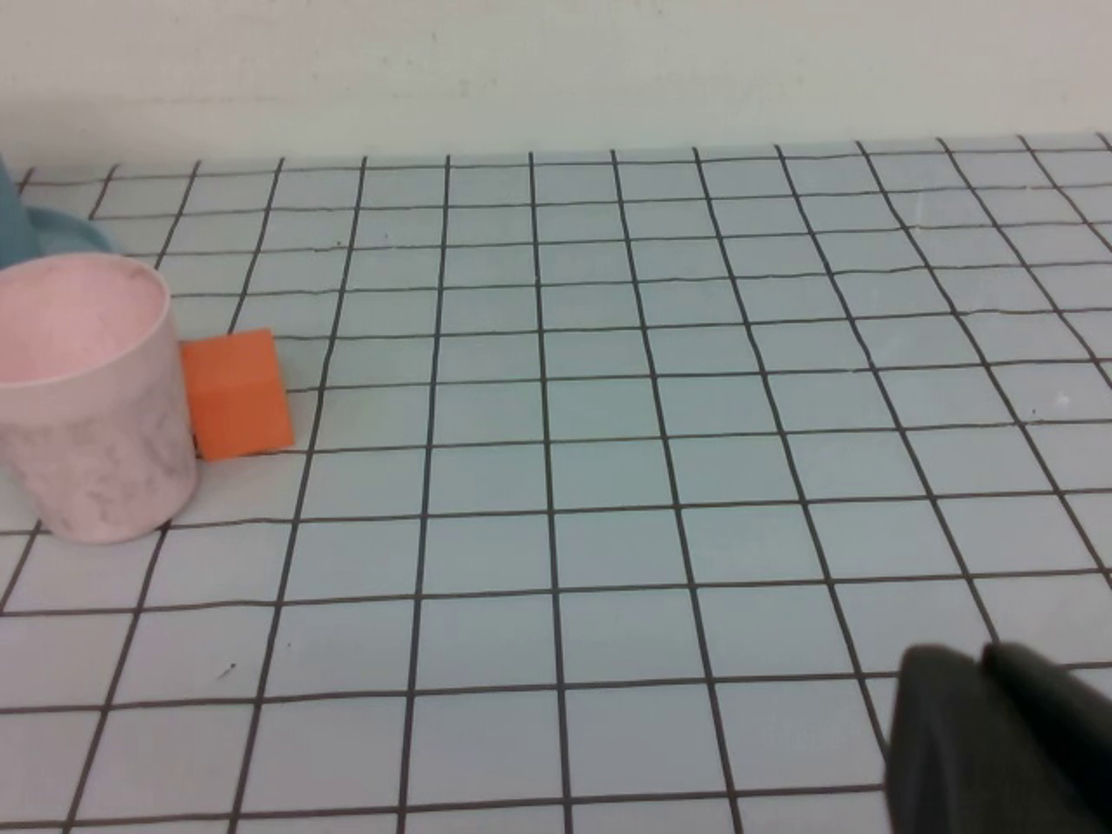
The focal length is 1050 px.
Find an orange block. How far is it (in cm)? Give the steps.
Position in the image: (233, 374)
Edges: (224, 336), (248, 454)
Apparent size = sqrt((248 - 224)^2 + (454 - 336)^2) = 120 px
Real size ≈ 4.8 cm
Depth = focal length * real size / apparent size = 1050 * 4.8 / 120 = 42.0 cm
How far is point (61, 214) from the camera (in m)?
0.556
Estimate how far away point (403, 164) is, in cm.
61.6
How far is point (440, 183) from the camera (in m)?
0.599
